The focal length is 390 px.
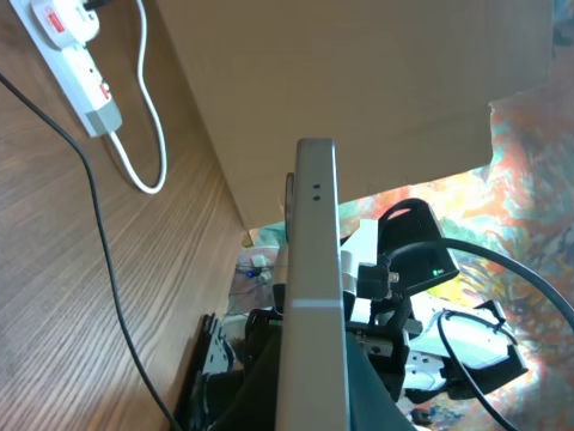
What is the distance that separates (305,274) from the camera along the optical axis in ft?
0.28

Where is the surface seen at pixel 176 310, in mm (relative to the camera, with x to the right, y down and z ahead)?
(-161, 139, 578)

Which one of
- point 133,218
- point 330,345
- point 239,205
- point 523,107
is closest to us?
point 330,345

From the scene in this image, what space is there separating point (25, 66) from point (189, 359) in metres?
0.42

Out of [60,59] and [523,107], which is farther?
[523,107]

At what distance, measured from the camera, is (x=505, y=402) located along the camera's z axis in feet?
11.28

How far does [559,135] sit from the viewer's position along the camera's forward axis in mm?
2384

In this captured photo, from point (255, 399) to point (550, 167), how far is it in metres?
3.00

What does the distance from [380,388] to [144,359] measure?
1.516 ft

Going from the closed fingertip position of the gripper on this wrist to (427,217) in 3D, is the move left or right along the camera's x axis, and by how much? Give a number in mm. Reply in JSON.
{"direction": "right", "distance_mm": 96}

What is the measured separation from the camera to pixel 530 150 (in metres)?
2.43

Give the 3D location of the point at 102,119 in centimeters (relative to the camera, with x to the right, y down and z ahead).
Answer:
(-21.8, -11.4, 47.4)

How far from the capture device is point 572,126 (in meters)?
2.35

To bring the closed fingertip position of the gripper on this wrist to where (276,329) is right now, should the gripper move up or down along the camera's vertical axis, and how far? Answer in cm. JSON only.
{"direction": "down", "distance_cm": 3.5}

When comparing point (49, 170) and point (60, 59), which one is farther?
point (60, 59)

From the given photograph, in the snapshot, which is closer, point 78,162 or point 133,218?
point 78,162

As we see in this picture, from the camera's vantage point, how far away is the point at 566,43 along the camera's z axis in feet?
7.09

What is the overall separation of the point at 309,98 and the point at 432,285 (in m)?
0.66

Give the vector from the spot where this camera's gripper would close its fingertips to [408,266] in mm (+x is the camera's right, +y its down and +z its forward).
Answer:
(81, 2, 174)

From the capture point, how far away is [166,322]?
1.788 feet

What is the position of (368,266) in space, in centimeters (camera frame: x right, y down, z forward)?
(4.3, 2.6, 19.8)

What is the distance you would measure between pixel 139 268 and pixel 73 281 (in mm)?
116

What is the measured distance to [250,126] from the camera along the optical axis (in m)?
0.89

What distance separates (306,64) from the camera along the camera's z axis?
819 mm

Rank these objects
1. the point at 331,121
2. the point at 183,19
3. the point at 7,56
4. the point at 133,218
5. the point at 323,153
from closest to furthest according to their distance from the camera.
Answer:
the point at 323,153 → the point at 7,56 → the point at 133,218 → the point at 183,19 → the point at 331,121

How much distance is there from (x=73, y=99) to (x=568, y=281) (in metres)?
3.53

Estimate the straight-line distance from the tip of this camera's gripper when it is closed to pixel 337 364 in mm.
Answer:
27
